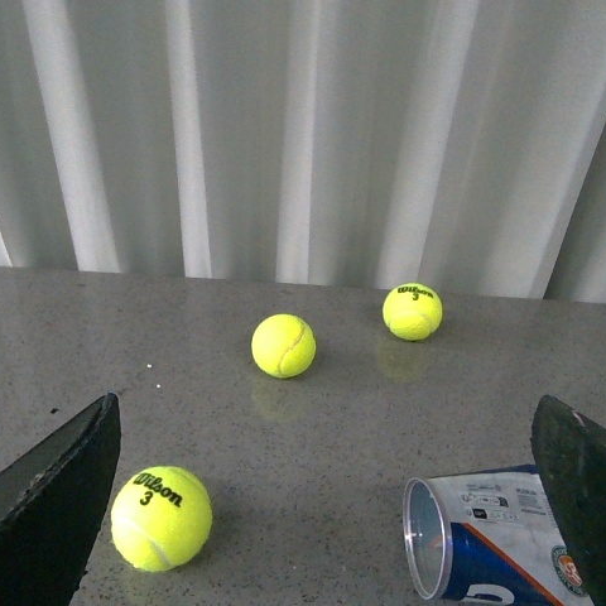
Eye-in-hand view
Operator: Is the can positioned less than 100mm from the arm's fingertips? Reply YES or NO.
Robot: NO
